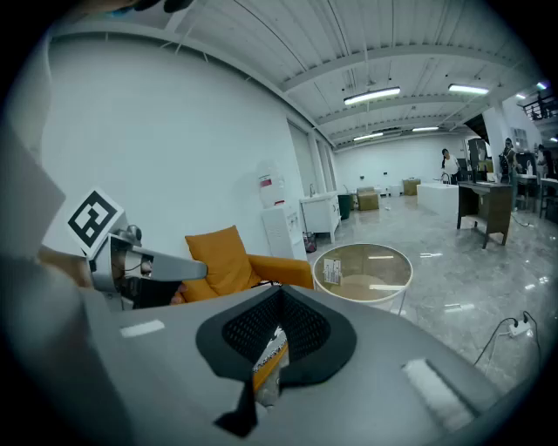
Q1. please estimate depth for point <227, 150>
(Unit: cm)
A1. About 109.4 cm from the camera.

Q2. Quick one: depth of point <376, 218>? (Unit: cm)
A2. About 261.4 cm.

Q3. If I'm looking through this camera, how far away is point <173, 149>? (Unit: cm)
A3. It's 71.4 cm away.

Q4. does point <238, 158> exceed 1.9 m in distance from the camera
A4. No.

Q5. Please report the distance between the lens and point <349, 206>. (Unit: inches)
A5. The depth is 116.0 in.

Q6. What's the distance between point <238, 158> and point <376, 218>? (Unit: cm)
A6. Roughly 301.2 cm in a straight line.

